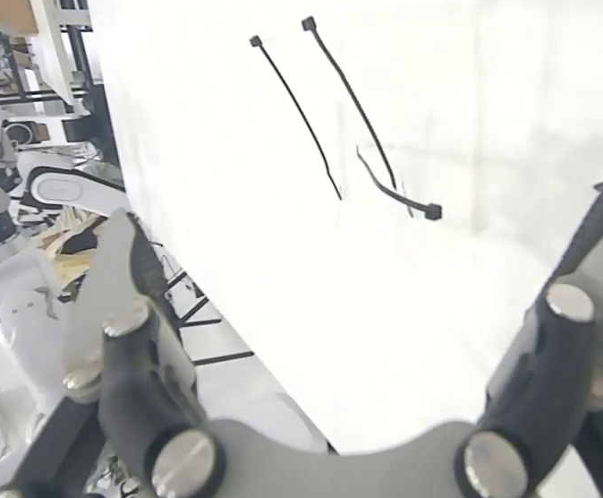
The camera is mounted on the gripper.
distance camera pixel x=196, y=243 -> I'd estimate 55.8cm.
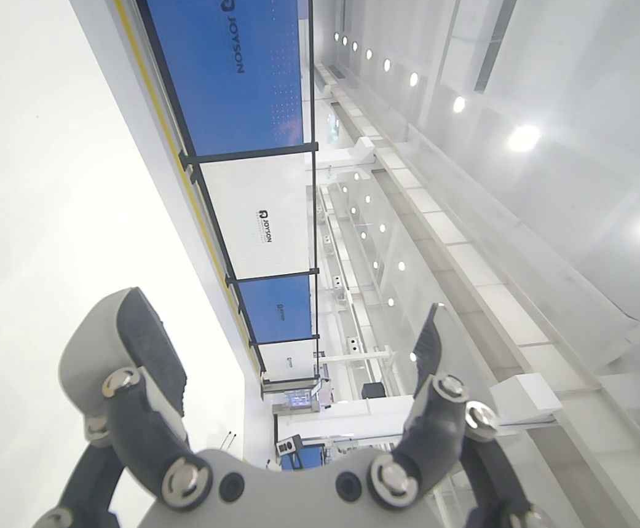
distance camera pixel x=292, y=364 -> I'd estimate 291.3cm.
